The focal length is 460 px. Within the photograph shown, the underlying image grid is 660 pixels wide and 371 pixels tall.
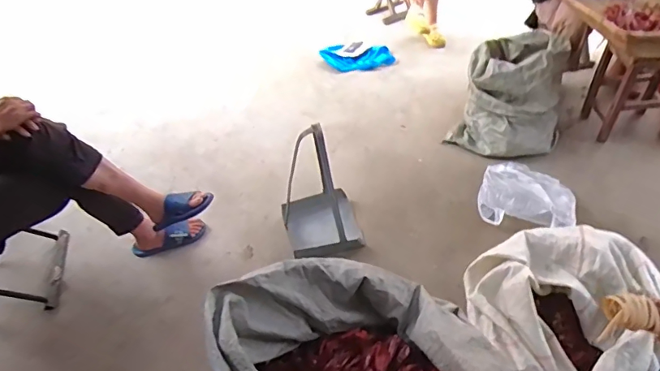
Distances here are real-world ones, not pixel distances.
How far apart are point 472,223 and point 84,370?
1.490 meters

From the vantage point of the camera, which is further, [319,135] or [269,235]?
[269,235]

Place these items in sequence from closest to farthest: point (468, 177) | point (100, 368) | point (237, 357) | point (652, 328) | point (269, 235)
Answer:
point (652, 328)
point (237, 357)
point (100, 368)
point (269, 235)
point (468, 177)

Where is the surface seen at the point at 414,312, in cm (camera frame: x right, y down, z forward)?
(18.4, 27.6, 97.1)

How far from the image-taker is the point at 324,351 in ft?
3.131

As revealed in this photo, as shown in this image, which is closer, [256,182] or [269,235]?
[269,235]

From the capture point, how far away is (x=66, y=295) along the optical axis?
1613mm

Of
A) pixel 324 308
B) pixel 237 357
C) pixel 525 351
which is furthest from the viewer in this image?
pixel 525 351

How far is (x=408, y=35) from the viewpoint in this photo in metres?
2.802

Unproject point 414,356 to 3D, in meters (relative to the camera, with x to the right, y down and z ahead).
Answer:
(0.176, 0.356, 0.926)

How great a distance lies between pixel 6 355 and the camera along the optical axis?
1.478 meters

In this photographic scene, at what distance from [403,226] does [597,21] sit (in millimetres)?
1111

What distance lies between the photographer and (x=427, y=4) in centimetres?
273.3

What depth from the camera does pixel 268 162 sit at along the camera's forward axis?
2.160 m

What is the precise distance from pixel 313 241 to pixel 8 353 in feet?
3.518

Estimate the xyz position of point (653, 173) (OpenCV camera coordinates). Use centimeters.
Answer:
(141.6, -5.1, 196.5)

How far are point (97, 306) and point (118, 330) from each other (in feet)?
0.392

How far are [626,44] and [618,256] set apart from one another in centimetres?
90.9

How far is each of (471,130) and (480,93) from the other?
6.62 inches

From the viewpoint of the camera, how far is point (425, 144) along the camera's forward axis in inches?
86.65

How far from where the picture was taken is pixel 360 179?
219.4 cm

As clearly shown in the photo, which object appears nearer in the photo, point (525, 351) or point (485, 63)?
point (525, 351)

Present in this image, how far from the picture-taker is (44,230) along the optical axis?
1651 millimetres
